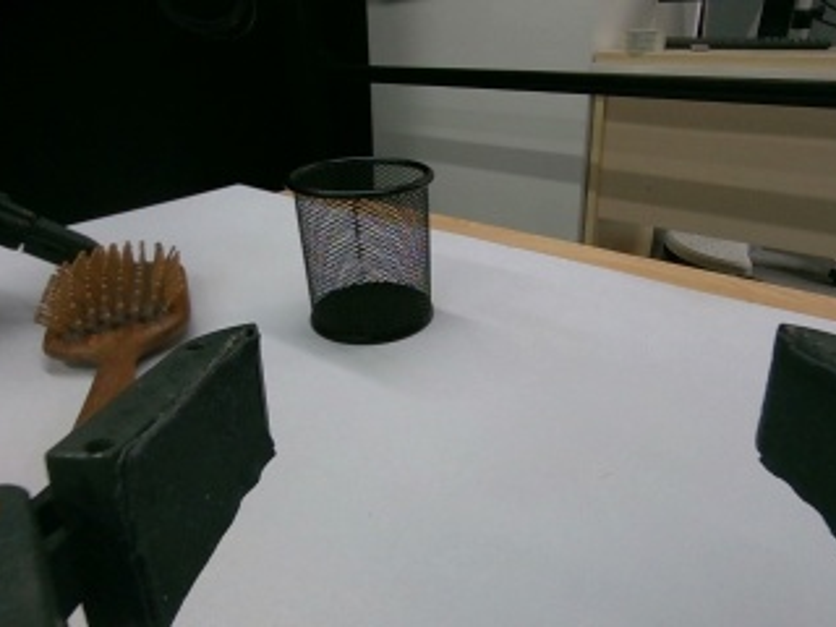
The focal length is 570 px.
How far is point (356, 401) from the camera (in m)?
0.301
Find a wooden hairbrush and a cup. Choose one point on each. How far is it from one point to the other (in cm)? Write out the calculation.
Wooden hairbrush: at (113, 306), depth ≈ 36.6 cm
Cup: at (359, 194), depth ≈ 30.8 cm
Offset in the image plane ≈ 18.0 cm
Depth offset = 36.6 - 30.8 = 5.8 cm
Total distance = √(offset in the image plane² + depth offset²) = √(18.0² + 5.8²) = 18.9 cm
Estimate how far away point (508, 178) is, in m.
1.668
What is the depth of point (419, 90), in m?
1.715
